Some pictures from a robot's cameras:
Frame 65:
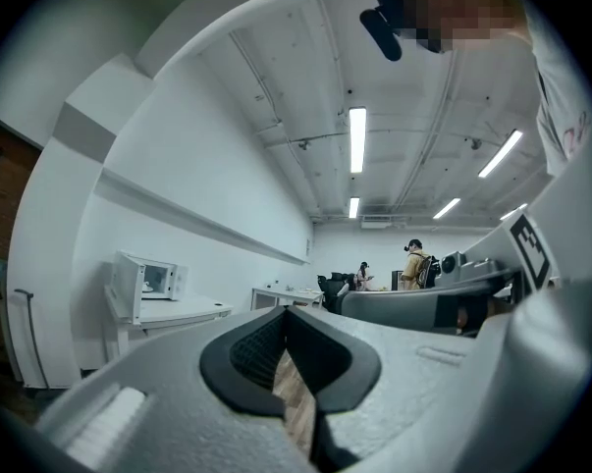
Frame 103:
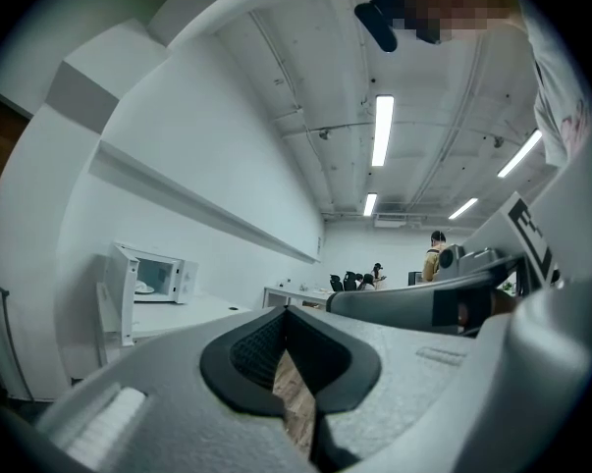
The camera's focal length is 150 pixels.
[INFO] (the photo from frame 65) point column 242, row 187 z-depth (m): 1.8
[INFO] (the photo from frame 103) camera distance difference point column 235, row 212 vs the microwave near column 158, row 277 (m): 0.6
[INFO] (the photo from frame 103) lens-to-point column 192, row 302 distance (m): 0.8
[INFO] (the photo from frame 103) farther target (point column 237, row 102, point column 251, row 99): point column 251, row 99
